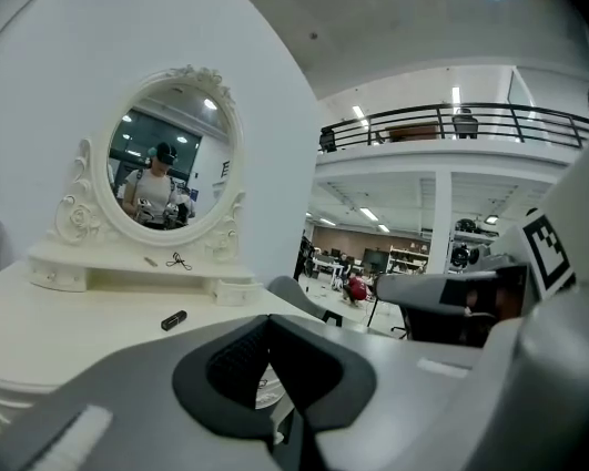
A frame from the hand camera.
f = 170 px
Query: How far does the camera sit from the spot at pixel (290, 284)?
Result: 101.9cm
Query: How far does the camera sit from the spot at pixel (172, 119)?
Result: 43.6cm
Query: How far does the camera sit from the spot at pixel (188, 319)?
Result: 34.6cm
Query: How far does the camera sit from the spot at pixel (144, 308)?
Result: 30.3cm
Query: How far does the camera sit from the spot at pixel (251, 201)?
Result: 75.8cm
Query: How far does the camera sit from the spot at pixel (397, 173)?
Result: 256.8cm
